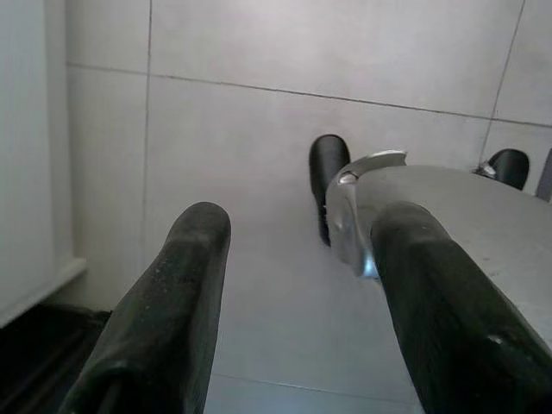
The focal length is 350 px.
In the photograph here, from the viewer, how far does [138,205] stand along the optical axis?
2.086 ft

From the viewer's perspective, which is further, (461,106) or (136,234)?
(136,234)

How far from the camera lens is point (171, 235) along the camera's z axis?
0.270 feet

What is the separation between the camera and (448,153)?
0.59 m

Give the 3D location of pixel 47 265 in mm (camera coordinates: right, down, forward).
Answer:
(-386, 98, 582)

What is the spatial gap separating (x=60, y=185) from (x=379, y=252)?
0.64 metres

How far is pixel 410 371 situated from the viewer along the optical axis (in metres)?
0.08

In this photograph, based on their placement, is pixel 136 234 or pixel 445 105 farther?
pixel 136 234

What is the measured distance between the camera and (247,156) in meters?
0.60

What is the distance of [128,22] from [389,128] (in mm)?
460

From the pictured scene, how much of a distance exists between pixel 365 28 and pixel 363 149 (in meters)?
0.19

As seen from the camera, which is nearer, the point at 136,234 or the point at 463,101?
the point at 463,101

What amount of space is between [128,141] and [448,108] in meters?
0.54

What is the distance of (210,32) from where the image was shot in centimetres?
56.2

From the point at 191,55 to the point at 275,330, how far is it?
0.51m

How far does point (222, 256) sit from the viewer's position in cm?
8.9

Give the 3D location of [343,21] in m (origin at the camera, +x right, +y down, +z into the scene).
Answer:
(0.101, -0.290, 0.548)

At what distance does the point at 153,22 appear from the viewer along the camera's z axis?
1.848 feet

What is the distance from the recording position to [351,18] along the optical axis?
0.55 metres

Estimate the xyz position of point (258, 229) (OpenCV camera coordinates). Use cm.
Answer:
(-3.7, 4.3, 63.4)

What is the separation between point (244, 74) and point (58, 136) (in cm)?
32.7
